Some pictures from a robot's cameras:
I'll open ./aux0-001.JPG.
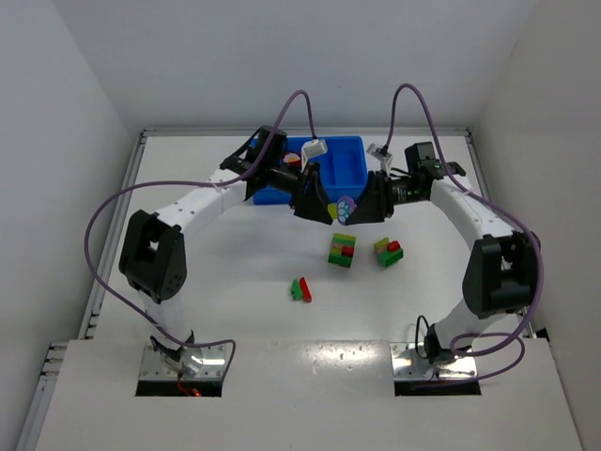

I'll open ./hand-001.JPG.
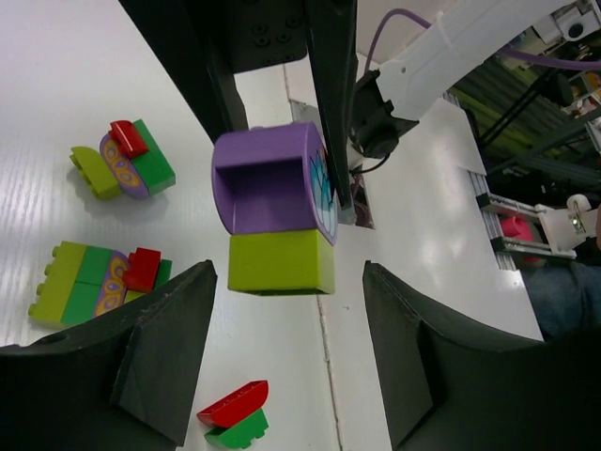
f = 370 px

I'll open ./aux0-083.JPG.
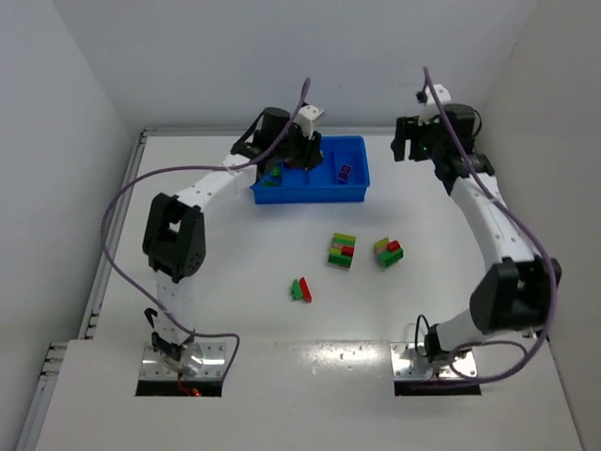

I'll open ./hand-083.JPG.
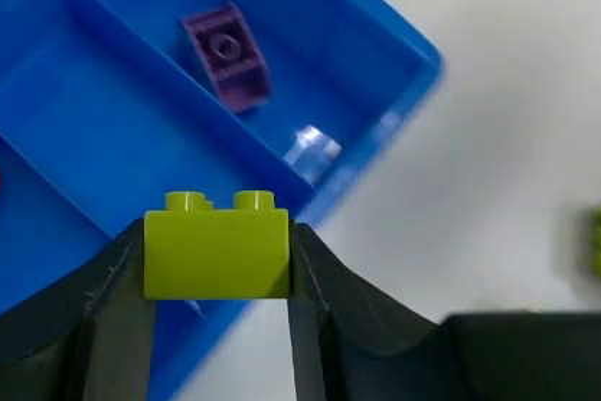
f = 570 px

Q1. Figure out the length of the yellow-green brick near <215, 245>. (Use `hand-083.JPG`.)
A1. Looks like 1.3 inches.

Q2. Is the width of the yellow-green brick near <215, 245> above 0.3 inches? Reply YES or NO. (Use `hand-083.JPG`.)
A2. YES

